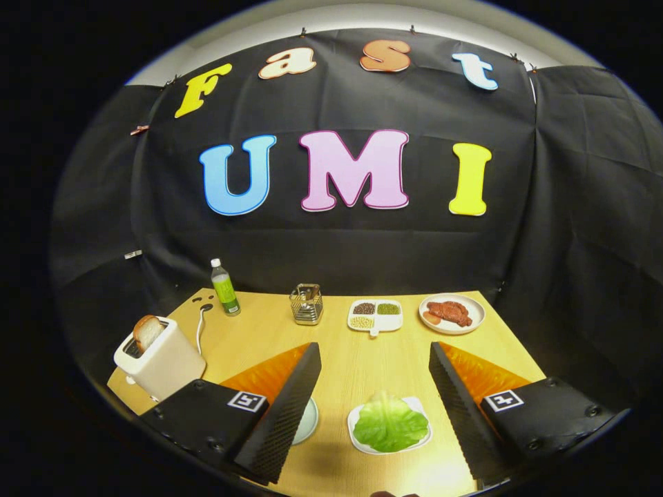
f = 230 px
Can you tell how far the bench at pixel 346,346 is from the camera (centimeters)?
Close to 51.8 cm.
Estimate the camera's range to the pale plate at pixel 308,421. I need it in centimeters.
The pale plate at pixel 308,421 sits about 28.2 cm away.
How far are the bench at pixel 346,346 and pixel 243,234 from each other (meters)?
Around 0.587 m.
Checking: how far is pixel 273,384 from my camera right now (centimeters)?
Approximately 9.3 cm.
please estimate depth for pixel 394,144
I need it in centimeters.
Its depth is about 65.1 cm.
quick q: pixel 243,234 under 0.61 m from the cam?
No.
